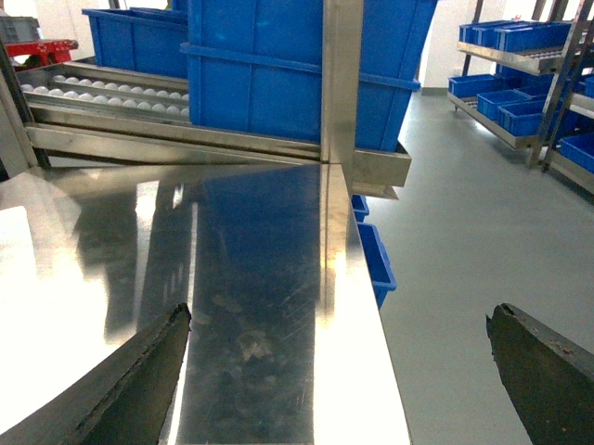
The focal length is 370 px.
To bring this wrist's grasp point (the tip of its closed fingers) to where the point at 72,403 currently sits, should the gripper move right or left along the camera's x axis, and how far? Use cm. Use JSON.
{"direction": "left", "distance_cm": 5.1}

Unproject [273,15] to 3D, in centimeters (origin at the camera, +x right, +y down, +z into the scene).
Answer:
(-5.7, -40.5, 69.5)

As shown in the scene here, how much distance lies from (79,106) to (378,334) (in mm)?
909

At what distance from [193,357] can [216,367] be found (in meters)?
0.03

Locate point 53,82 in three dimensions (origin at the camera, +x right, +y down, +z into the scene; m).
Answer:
(-0.700, -0.417, 1.040)

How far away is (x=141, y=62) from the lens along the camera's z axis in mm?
1164

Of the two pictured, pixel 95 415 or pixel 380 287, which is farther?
pixel 380 287

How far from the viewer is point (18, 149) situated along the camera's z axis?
2.375ft

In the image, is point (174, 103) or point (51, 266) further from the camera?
point (174, 103)

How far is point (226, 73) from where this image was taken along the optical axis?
75.1cm

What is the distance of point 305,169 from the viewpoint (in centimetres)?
72.6

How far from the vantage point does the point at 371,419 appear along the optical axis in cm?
27.9

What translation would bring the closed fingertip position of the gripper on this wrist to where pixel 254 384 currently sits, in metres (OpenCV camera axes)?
(-0.049, 0.103, 0.205)

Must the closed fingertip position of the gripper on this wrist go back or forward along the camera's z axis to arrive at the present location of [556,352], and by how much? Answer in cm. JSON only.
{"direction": "back", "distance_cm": 2.6}

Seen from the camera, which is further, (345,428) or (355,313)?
(355,313)

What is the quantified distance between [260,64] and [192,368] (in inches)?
24.01

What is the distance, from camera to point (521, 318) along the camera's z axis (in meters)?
0.09

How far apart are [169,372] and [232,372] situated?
0.793 feet

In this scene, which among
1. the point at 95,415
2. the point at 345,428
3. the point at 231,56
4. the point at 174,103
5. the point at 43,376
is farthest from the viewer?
the point at 174,103

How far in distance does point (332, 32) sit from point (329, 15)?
0.03 metres

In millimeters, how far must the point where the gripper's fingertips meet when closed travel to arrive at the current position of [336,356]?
247

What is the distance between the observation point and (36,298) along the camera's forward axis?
396 mm

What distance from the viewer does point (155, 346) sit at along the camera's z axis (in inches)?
3.32

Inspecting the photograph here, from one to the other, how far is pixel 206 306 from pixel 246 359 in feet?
0.28

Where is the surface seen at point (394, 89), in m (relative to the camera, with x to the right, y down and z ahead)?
(0.183, -0.286, 0.750)

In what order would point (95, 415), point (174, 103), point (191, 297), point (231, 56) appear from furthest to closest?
point (174, 103), point (231, 56), point (191, 297), point (95, 415)

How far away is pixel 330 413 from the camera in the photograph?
0.929 ft
